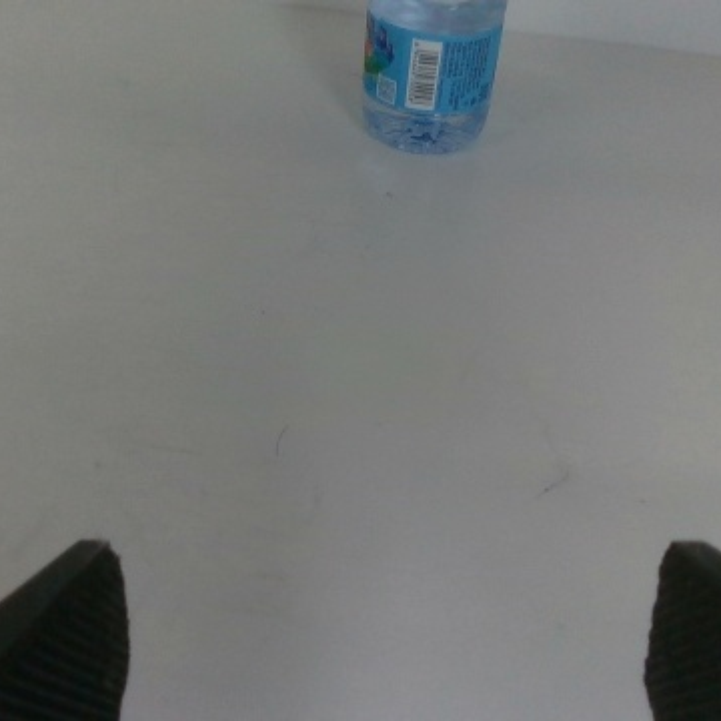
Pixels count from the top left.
Query: In the image, to point at the bottle at (x=433, y=43), up or down for the end effector? Tell me briefly.
Result: Up, as the camera sees it.
Query: Report the distance the bottle at (x=433, y=43) lies ahead of the fingertips along the gripper's heading. Tell me briefly.
Result: About 14 inches.
Query: I'm aiming for the bottle at (x=433, y=43): left or right from here? Tell me briefly.
Result: Right, I think.
